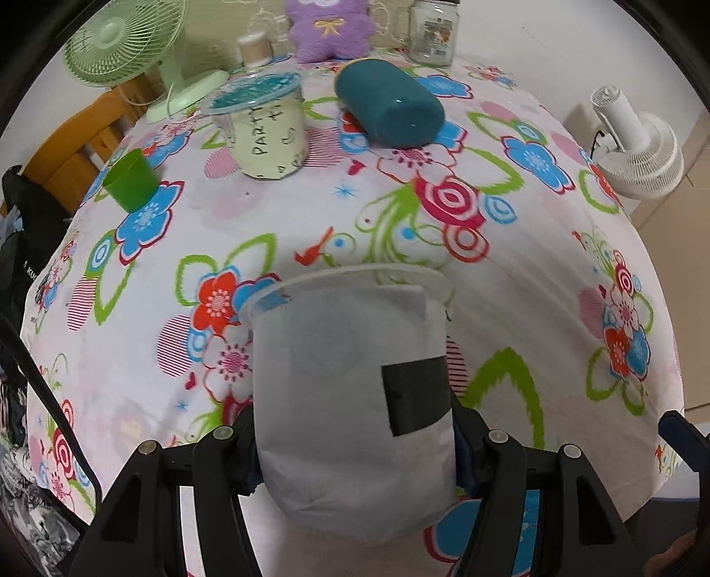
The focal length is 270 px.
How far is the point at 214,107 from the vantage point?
0.13 m

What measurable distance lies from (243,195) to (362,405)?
18.3 centimetres

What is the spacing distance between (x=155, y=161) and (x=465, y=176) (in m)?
0.34

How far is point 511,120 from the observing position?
22.2 cm

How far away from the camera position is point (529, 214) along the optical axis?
0.542 ft

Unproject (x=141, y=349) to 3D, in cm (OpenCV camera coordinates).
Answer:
(-14.4, 2.6, 13.9)

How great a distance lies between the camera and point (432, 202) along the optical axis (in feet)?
0.56

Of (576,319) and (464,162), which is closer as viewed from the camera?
(576,319)

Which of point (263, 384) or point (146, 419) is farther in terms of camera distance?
point (146, 419)

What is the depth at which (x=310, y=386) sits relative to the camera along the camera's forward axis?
0.216ft

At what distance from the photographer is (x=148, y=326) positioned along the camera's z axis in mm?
145

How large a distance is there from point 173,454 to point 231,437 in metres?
0.02

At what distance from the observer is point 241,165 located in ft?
0.56

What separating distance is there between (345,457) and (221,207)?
0.19m

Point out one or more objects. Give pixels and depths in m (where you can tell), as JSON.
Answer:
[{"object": "floral tabletop", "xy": [554, 310], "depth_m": 0.138}, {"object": "teal cup", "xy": [391, 106], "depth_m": 0.153}, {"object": "grey-wrapped clear cup", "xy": [355, 391]}]

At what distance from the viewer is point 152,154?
0.23 meters

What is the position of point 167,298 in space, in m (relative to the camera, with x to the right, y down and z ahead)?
(-0.128, -0.008, 0.152)

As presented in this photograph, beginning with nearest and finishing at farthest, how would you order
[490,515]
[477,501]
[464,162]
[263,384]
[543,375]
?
[490,515] < [263,384] < [477,501] < [543,375] < [464,162]
